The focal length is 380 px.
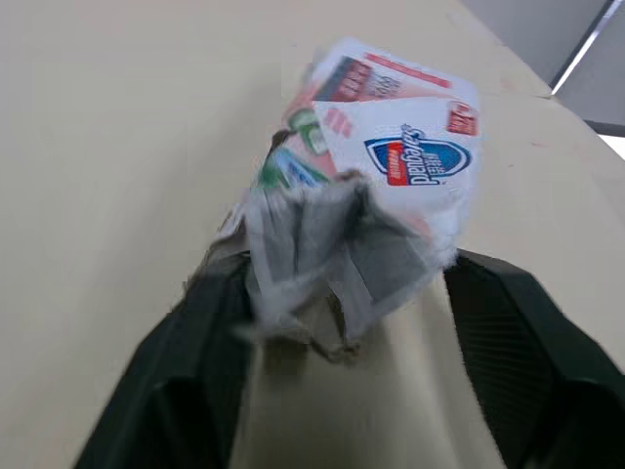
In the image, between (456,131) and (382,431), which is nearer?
(382,431)

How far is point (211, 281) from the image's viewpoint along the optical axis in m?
0.074

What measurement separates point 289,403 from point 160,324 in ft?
0.131

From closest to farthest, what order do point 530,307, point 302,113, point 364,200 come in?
1. point 530,307
2. point 364,200
3. point 302,113

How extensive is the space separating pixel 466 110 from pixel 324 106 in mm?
50

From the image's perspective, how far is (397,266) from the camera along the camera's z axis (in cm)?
8.1

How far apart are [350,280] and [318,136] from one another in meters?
0.043

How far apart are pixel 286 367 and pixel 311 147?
0.191 ft

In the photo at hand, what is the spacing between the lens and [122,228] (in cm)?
11.8

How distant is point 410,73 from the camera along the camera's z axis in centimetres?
14.2

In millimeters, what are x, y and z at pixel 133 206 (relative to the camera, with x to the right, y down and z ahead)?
(-59, -10, 124)

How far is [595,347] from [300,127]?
8.7cm

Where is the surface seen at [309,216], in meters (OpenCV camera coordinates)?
(-0.001, -0.004, 0.085)

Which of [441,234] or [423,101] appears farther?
[423,101]

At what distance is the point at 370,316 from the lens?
8.7cm

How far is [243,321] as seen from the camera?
3.06 inches

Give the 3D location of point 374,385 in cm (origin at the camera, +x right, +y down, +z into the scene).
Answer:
(1.6, 3.8, 9.7)

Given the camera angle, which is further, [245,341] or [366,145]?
[366,145]

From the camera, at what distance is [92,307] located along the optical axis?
98 millimetres

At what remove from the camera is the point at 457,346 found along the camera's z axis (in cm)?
10.6

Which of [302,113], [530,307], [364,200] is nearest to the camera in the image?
[530,307]

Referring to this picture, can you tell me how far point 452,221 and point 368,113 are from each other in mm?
47

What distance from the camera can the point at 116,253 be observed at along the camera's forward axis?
111 mm
